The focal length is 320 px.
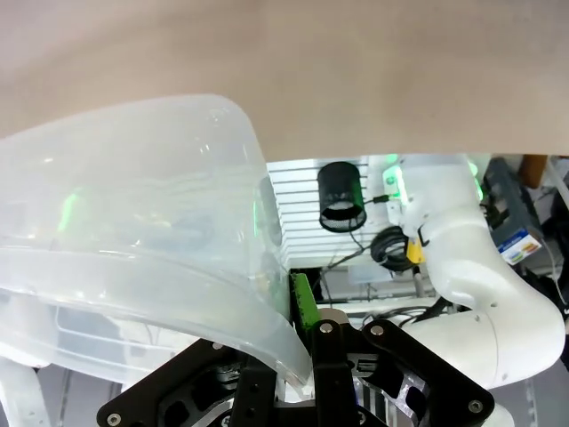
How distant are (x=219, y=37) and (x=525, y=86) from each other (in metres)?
0.325

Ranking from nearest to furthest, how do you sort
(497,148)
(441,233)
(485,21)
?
(485,21), (497,148), (441,233)

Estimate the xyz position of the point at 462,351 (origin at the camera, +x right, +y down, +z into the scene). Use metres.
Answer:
(0.192, 0.142, 0.291)

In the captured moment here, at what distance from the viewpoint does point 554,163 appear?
1373 mm

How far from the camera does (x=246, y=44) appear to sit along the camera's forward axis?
0.258m

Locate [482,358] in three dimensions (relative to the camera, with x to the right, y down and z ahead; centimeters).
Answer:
(21.6, 15.2, 28.4)

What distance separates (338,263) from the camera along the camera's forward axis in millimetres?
809

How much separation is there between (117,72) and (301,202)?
43.9 cm

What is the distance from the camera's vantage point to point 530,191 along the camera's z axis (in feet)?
4.948

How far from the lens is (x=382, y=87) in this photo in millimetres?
289

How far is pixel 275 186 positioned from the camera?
2.015ft

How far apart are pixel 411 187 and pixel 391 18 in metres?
0.306

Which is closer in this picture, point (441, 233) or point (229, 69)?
point (229, 69)

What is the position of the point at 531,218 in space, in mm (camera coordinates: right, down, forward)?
(1199, -9, 1249)

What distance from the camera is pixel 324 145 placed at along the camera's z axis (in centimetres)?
35.1

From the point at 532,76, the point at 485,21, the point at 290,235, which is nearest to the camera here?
the point at 485,21

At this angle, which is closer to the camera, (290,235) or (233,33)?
(233,33)

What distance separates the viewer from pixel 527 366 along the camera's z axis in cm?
27.5

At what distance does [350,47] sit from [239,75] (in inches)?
4.21

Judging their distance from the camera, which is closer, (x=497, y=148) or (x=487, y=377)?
(x=487, y=377)

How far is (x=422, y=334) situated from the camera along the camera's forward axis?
1.039 feet

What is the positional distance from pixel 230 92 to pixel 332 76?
0.100 m

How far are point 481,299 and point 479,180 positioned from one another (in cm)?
28.1
